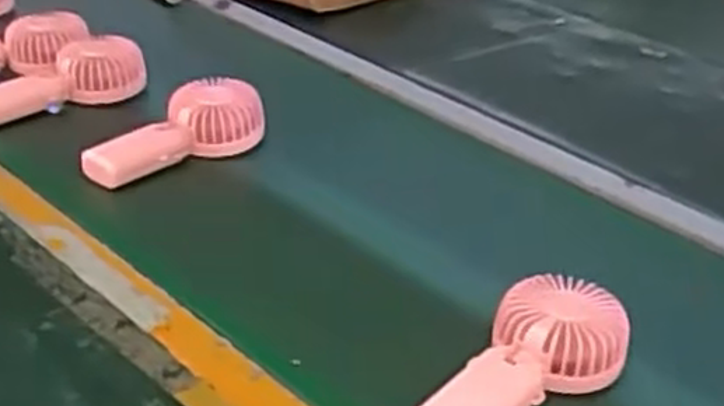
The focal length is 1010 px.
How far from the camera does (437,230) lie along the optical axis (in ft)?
2.814

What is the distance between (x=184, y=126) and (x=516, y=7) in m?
0.618

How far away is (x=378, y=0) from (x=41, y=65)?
478 millimetres

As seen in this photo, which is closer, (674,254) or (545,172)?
(674,254)

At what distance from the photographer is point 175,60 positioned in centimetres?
124.5

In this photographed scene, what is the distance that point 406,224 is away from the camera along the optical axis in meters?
0.864

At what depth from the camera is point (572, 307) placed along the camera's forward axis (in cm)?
68.3

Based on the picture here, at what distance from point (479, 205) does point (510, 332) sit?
0.769 ft

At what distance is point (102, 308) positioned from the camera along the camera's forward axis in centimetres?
69.0

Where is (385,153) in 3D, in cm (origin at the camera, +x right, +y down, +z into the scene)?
(2.2, -4.8, 97.9)

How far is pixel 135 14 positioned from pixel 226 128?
465mm

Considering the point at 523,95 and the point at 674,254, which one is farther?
the point at 523,95

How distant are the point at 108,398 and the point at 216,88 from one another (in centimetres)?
38.9

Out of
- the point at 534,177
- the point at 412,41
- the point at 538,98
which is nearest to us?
the point at 534,177

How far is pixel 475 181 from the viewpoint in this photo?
0.939 meters

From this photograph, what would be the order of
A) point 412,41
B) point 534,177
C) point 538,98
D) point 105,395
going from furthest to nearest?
point 412,41 → point 538,98 → point 534,177 → point 105,395

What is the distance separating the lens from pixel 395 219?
2.859 feet

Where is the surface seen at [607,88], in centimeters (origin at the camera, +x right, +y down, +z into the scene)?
(27.5, -12.8, 116.1)

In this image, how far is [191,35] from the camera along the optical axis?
1244 millimetres

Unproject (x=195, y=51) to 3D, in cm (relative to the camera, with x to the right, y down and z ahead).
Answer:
(-20.3, -18.5, 123.0)

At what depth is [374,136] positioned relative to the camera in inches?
39.85

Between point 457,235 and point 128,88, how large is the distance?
36.7 cm

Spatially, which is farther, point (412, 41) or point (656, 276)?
point (412, 41)
